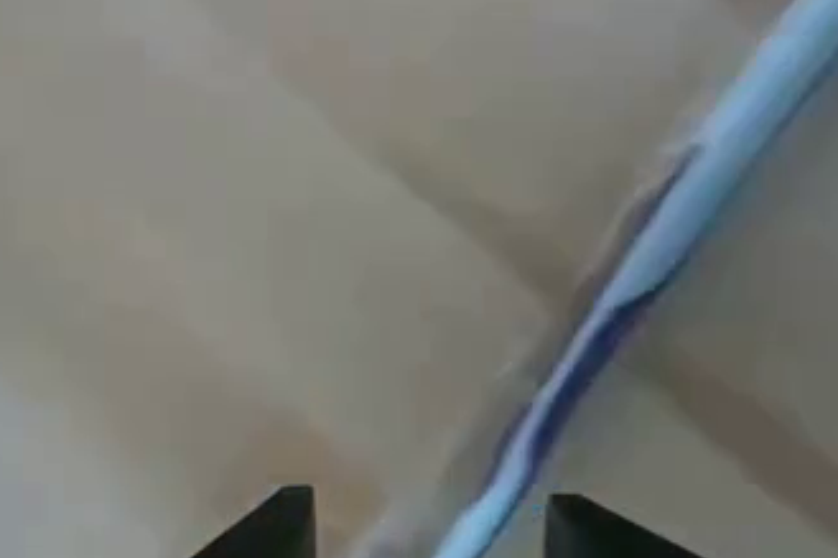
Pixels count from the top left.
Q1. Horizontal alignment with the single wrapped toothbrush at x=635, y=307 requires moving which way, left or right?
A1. Right

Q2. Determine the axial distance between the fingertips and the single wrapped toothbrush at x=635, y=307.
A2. 2.4 cm

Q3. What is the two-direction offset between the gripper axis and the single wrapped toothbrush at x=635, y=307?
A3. 3.2 cm right, 2.3 cm up

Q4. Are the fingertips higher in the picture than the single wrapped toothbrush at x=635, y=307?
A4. No

